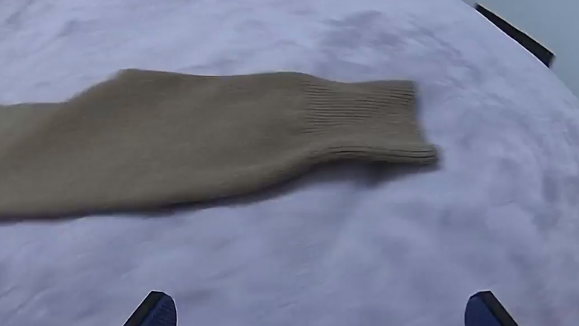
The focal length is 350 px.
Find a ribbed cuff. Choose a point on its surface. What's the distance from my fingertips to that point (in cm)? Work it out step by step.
Where the fingertips would meet: pixel (321, 291), depth ~ 12.9 cm
Ribbed cuff: pixel (353, 119), depth ~ 21.1 cm
Forward = object depth - fingertip depth = 21.1 - 12.9 = 8.2 cm
Right of the fingertips ~ 2.1 cm
Down from the fingertips ~ -8.5 cm
Distance = sqrt(forward**2 + right**2 + down**2) = sqrt(8.2**2 + 2.1**2 + (-8.5)**2) = 12.0 cm
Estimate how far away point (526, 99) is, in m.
0.228
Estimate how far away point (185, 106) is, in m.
0.220
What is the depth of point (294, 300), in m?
0.146
